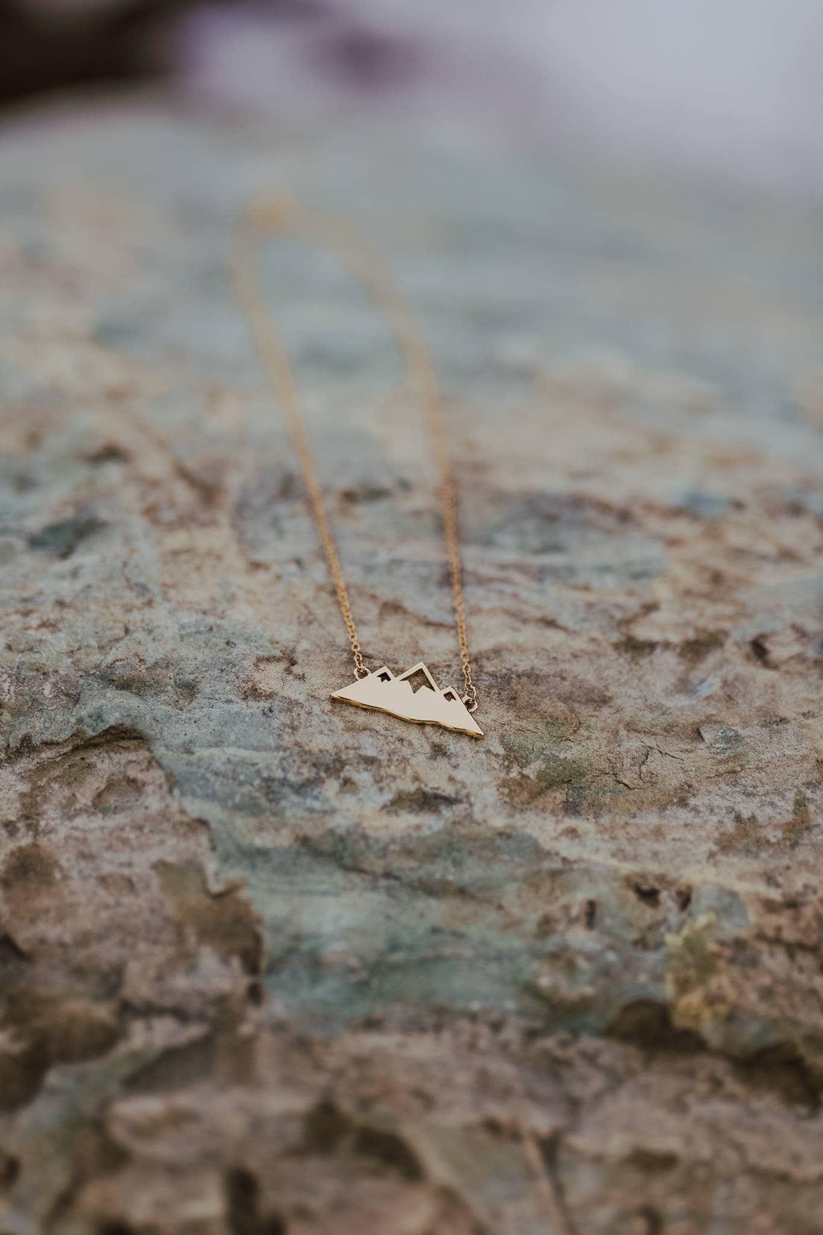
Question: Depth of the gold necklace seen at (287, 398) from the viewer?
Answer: I'd say 22.1 cm.

